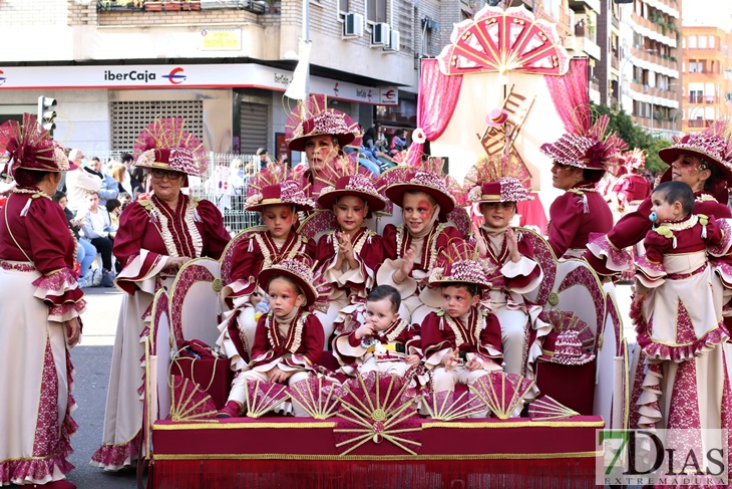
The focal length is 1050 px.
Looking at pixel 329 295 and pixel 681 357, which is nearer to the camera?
pixel 681 357

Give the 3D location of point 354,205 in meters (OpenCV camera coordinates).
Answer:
(-0.07, -0.25, 6.63)

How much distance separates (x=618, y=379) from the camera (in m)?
5.37

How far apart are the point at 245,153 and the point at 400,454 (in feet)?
69.2

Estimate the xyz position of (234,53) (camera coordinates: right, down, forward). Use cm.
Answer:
(-311, -449, 2467)

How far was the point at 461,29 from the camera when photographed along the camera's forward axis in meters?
17.6

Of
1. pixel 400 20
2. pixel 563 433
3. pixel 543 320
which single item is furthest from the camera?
pixel 400 20

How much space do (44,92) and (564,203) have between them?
827 inches

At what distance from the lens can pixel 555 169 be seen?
710 cm

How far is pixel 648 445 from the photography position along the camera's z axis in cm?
577

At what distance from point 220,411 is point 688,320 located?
2504 mm

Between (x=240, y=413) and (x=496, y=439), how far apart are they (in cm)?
138

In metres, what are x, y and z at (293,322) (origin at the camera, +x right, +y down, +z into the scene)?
(-0.41, 0.44, 5.94)

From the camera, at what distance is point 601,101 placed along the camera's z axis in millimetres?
69188

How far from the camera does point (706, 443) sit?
18.2ft

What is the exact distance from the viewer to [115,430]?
636 centimetres

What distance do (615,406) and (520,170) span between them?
1.92 m

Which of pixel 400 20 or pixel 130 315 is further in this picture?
pixel 400 20

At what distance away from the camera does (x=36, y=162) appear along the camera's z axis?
584 cm

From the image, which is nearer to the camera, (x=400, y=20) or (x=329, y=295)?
(x=329, y=295)

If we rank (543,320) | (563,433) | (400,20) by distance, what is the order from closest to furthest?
(563,433) → (543,320) → (400,20)

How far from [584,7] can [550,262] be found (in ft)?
197

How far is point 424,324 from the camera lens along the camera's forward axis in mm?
6012
